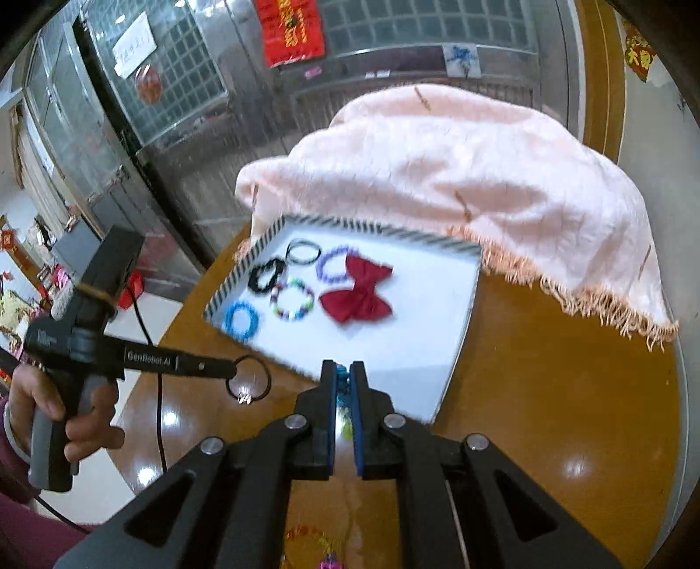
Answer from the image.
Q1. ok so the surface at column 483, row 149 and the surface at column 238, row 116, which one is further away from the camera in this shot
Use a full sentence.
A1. The surface at column 238, row 116 is the more distant one.

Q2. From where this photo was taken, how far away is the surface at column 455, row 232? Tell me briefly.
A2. About 0.362 m from the camera.

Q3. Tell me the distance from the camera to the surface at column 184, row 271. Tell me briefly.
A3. Roughly 1.590 m from the viewpoint.

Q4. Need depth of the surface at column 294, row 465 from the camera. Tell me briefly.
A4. About 0.066 m.

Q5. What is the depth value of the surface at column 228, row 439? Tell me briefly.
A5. Maybe 0.265 m.

